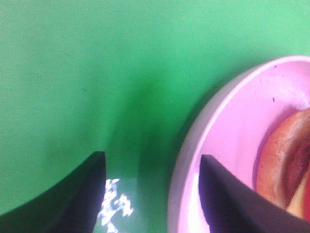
The left/right gap between the gripper fingers and the pink plate near (217, 145) measures 1.7 inches to the right.
Compared with the jaws, the burger near (285, 169) is off to the right.
